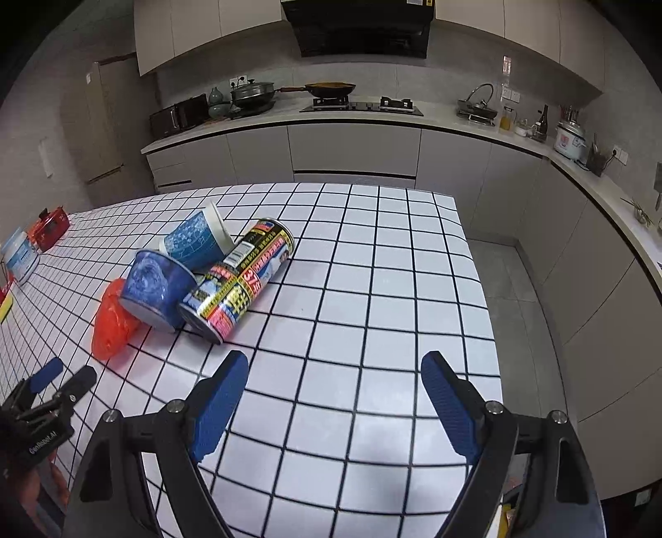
Question: Give the pixel coordinates of a printed can. Write "N/A" for anything that's not in the picture.
Answer: x=238, y=282

Question: how far between the surface at x=328, y=162 and the surface at x=512, y=363
In centimeters, please.
Answer: around 148.3 cm

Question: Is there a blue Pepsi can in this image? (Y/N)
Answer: N

